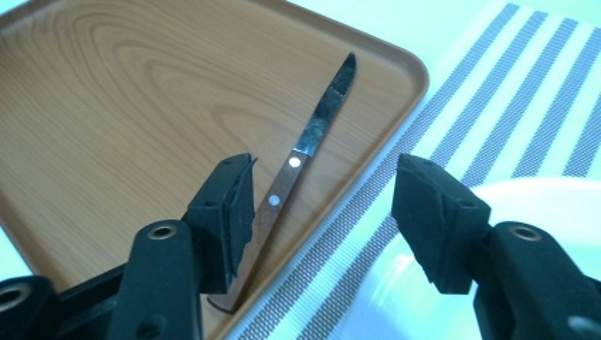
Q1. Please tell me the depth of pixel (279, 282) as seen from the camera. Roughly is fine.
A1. About 162 mm.

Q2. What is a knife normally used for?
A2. A knife is normally used for cutting food.

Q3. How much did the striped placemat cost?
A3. I can't tell the placemat's price from the photo.

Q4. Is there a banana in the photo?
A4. No, there is no banana in view.

